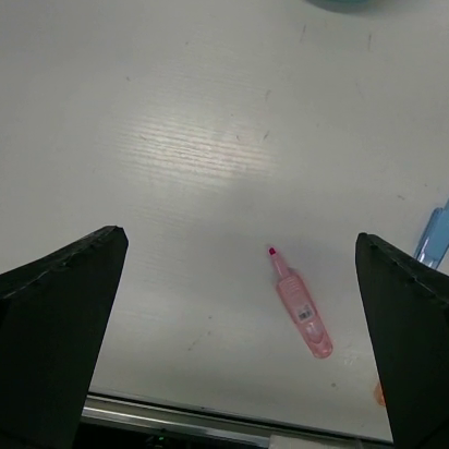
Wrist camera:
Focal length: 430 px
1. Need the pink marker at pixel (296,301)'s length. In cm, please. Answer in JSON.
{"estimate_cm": 11.8}
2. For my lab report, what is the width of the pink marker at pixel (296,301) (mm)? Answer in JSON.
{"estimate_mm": 25}
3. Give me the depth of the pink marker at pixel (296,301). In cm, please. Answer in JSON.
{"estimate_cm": 40.3}
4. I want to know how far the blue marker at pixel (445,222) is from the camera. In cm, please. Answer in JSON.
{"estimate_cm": 40.5}
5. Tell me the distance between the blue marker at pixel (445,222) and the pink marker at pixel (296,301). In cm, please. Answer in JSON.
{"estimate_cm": 15.9}
